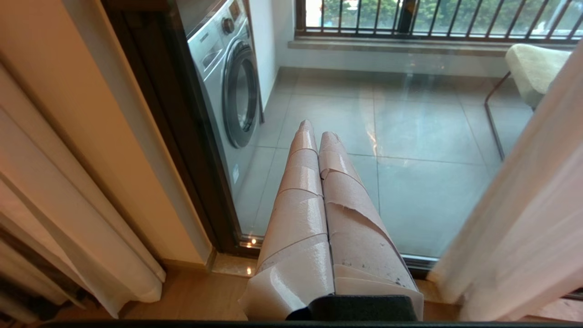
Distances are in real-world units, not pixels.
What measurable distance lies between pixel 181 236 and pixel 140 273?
0.210 m

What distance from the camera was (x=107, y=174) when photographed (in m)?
0.732

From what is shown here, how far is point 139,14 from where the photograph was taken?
48.5 centimetres

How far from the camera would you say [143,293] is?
1074mm

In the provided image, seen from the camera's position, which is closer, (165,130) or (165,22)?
(165,22)

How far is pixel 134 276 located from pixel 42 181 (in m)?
0.516

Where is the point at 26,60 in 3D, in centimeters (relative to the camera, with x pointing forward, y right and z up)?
(48.7, -44.6, 18.5)

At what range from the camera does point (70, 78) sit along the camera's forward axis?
505 mm

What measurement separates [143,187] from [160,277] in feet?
1.800

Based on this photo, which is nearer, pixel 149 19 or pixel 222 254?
pixel 149 19

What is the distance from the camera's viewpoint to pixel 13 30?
17.45 inches

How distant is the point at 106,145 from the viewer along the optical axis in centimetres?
63.9

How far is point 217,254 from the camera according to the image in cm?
128.6

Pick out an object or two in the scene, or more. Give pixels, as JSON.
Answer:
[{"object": "chair", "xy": [533, 68]}]

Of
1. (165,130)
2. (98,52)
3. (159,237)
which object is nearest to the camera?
(98,52)

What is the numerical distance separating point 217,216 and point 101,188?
0.371 m

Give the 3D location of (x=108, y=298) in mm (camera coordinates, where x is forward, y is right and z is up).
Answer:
(1028, -643, -454)

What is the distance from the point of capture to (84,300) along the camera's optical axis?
1.157m
